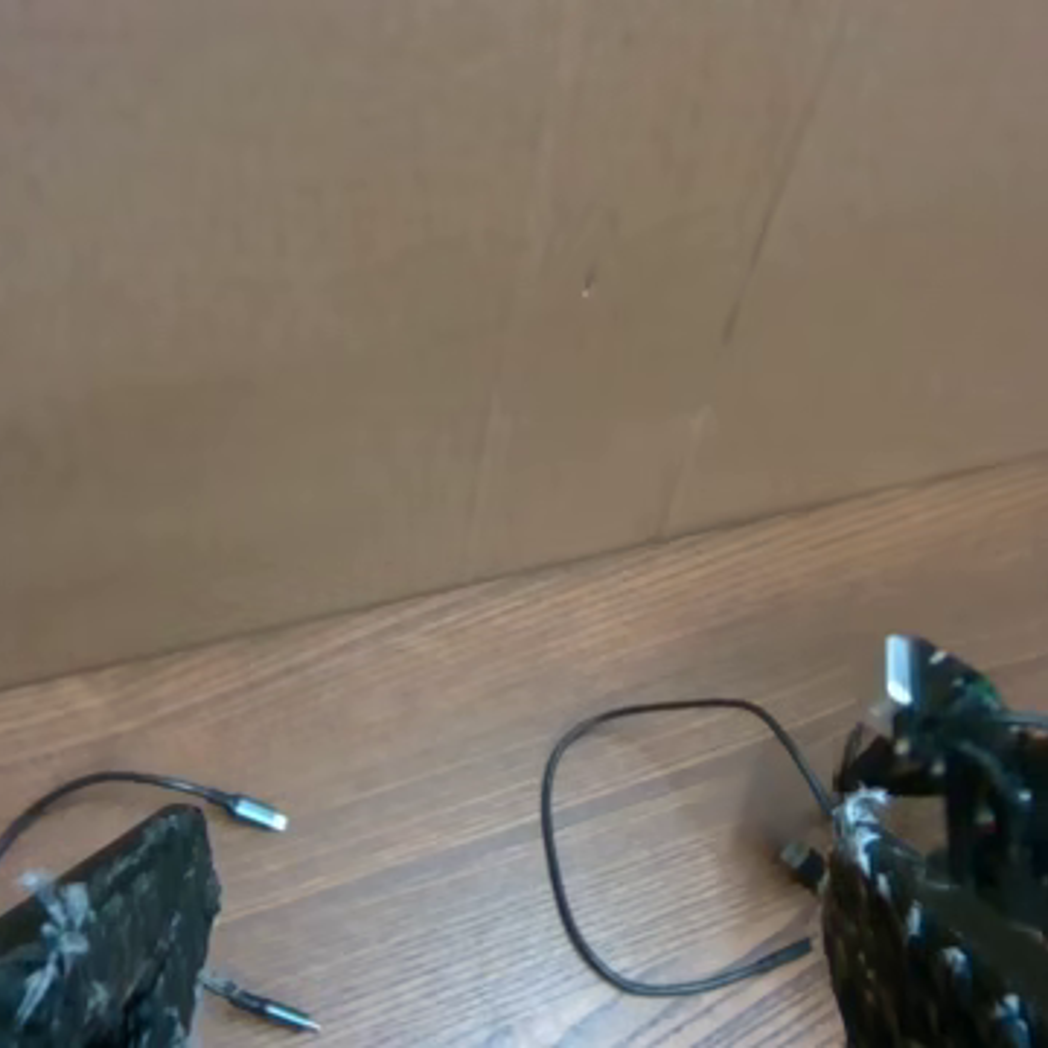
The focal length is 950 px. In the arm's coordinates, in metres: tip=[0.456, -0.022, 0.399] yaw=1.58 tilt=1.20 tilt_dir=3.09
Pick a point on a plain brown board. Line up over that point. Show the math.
Plain brown board: pixel (117, 365)
Going straight down, the gripper lands: below the picture
Gap right in the picture ≈ -0.154 m
Gap up in the picture ≈ 0.287 m
Picture right, in the arm's axes = (cos(yaw), sin(yaw)) = (cos(1.58), sin(1.58)) = (-0.009, 1.000)
Picture up, in the arm's axes = (-sin(yaw), cos(yaw)) = (-1.000, -0.009)
Move = gap right * picture right + gap up * picture up = -0.154 * (-0.009, 1.000) + 0.287 * (-1.000, -0.009) = (-0.286, -0.157) m
New position = tip + move = (0.456, -0.022) + (-0.286, -0.157) = (0.170, -0.179) m
Distance to move = sqrt((-0.286)^2 + (-0.157)^2) = 0.326 m
Already lined up (within 0.02 m)? 0.326 >= 0.02, so no
